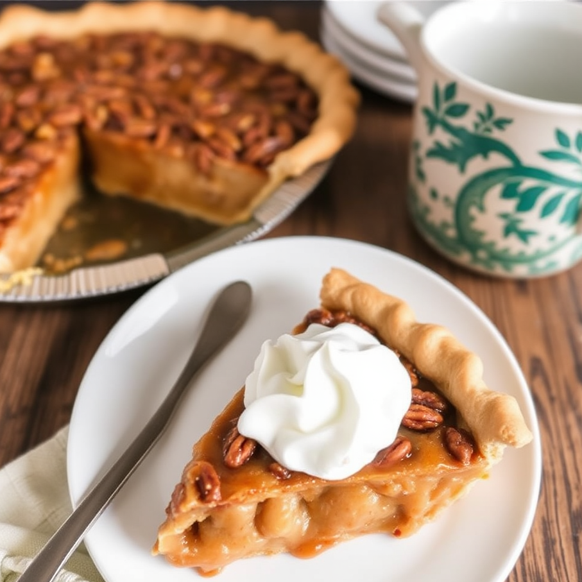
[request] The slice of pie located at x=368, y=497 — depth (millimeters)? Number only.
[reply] 328
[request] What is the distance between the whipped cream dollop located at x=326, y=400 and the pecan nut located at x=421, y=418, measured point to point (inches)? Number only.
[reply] 1.3
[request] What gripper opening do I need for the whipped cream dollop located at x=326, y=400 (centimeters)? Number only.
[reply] 5.4
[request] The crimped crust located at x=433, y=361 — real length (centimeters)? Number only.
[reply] 8.7
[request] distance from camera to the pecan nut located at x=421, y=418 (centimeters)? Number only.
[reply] 33.1
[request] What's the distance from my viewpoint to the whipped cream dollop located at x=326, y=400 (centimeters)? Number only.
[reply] 32.4
